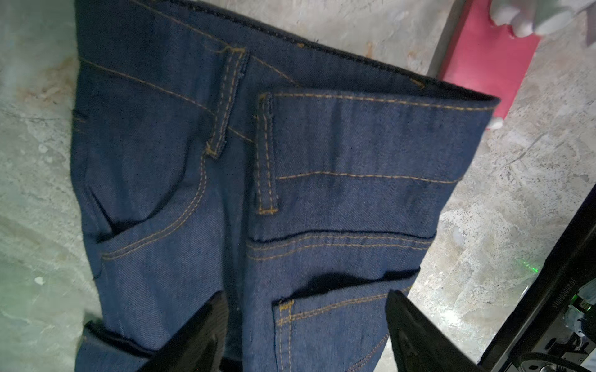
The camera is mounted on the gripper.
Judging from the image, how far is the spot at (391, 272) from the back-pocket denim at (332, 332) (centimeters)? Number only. 6.0
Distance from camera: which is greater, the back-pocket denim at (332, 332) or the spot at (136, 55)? back-pocket denim at (332, 332)
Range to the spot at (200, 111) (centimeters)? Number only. 13.4
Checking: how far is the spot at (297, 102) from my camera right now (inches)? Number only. 4.0
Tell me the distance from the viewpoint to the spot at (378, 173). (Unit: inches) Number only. 4.5
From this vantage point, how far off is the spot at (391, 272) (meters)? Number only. 0.158
